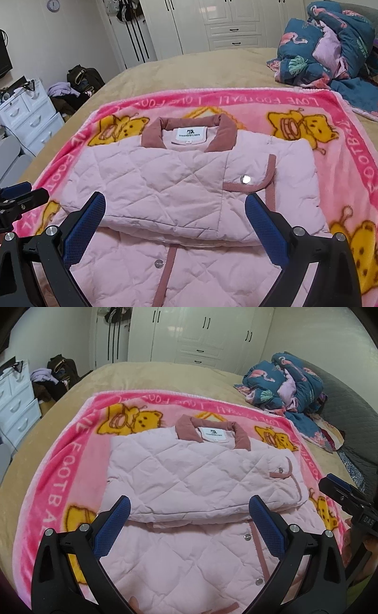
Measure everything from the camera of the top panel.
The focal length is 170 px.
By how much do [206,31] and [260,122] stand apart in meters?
2.18

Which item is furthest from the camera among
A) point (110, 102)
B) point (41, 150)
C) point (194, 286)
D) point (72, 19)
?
point (72, 19)

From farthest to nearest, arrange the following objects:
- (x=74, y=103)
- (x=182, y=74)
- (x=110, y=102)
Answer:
1. (x=74, y=103)
2. (x=182, y=74)
3. (x=110, y=102)

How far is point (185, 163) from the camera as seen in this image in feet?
0.95

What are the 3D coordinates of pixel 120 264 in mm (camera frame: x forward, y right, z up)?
(216, -104, -178)

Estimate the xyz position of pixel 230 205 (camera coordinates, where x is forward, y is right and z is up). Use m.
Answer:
(0.230, 0.058, -0.072)

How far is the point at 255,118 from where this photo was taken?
18.42 inches

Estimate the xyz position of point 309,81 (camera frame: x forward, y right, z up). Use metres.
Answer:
(0.570, 0.531, 0.300)

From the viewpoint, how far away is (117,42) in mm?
2584

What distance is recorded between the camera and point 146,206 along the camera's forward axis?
0.798ft

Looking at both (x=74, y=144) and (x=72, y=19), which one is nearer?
(x=74, y=144)

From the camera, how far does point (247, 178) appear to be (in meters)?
0.24

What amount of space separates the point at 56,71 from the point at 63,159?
1.92 meters

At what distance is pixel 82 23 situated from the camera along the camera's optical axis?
177.1 centimetres

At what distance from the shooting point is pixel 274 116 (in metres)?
0.46

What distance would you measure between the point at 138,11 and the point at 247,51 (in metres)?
2.25

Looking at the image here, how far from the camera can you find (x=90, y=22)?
6.305 feet

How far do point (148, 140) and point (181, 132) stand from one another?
0.09 meters

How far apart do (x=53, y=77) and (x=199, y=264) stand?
2.37 metres

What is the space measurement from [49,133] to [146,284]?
5.297 ft

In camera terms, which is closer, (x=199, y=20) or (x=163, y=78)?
(x=163, y=78)

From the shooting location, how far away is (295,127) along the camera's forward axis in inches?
16.14

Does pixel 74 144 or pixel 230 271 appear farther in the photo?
pixel 74 144
